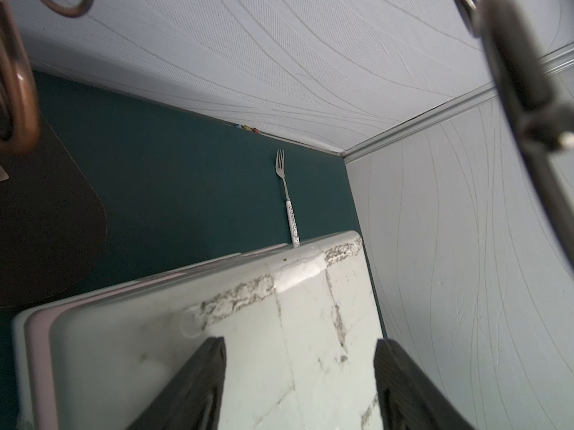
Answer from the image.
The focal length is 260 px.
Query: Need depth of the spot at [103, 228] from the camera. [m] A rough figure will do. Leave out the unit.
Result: 0.28
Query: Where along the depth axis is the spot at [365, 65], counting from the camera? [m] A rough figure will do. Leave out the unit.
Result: 0.39
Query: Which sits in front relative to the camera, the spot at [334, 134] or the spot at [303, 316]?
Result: spot at [303, 316]
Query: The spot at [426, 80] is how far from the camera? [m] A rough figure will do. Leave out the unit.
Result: 0.47
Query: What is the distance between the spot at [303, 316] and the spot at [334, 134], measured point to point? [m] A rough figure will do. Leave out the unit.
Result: 0.54
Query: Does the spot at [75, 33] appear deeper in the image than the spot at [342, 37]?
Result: no
